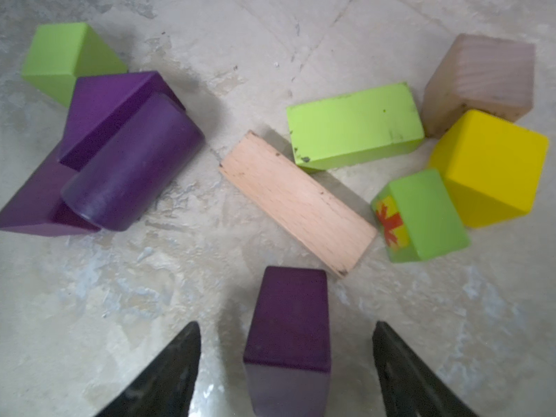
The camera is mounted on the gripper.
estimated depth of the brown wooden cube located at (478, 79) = 4 in
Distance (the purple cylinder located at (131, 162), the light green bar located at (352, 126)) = 4 in
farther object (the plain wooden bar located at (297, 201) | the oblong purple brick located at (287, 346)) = The plain wooden bar
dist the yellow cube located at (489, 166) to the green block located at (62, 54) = 8 in
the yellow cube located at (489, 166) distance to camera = 3 in
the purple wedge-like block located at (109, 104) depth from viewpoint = 4 in
